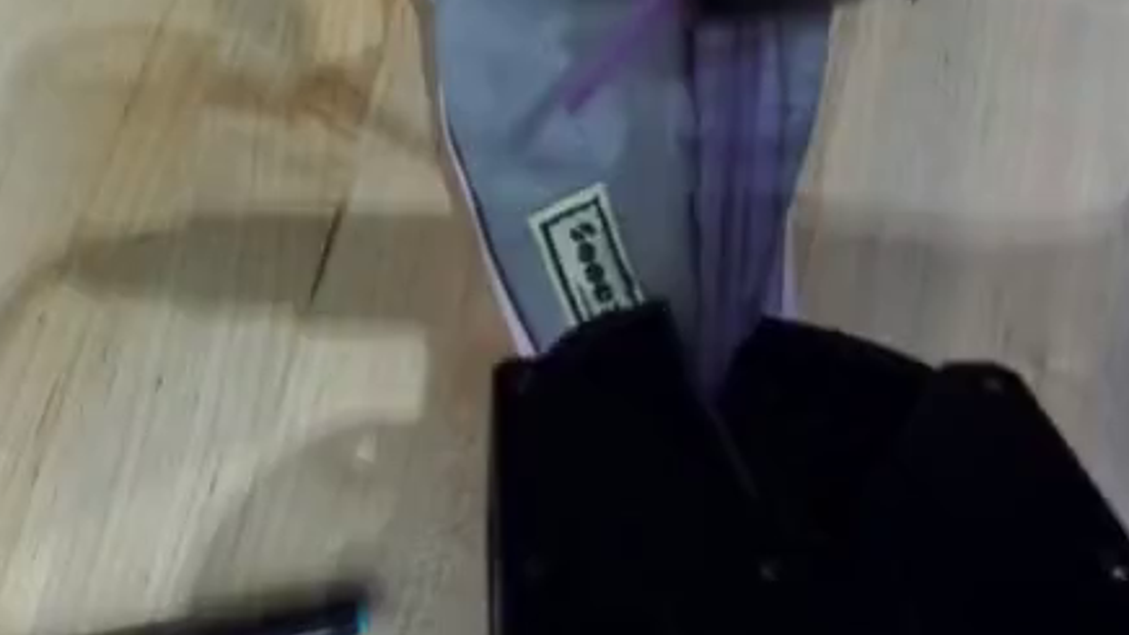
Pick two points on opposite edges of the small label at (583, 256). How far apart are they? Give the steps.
Actual size ≈ 1.7 cm
Edges: (546, 269), (619, 244)
Size in the image = √((619 − 546)² + (269 − 244)²) = 77 px
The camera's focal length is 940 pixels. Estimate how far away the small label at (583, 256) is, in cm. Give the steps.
Distance from the camera = focal length × actual size / size in the image = 940 × 1.7 / 77 = 20.8 cm
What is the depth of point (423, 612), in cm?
25.6
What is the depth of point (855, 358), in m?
0.170
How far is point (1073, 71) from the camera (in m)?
0.292
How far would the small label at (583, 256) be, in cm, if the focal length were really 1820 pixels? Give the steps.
Distance from the camera = focal length × actual size / size in the image = 1820 × 1.7 / 77 = 40.2 cm
